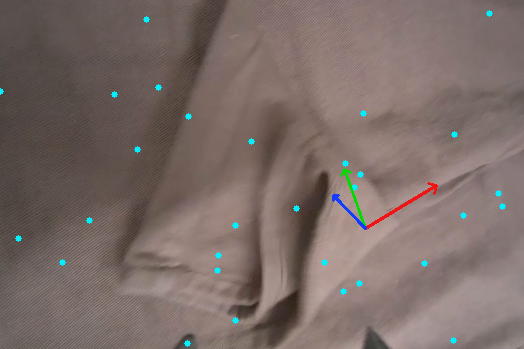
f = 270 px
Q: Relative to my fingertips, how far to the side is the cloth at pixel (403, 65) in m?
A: 0.096 to the right
